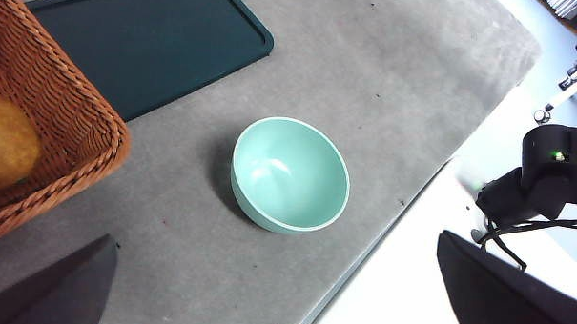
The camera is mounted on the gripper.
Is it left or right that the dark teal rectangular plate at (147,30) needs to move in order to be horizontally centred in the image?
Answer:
right
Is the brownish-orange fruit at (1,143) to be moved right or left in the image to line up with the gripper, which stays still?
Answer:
right
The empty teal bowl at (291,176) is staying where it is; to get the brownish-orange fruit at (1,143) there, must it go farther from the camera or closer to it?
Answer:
farther
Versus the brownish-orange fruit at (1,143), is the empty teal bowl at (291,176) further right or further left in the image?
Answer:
right
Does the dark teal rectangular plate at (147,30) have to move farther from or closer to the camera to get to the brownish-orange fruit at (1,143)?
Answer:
closer
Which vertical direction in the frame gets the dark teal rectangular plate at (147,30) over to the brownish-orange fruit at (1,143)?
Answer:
down
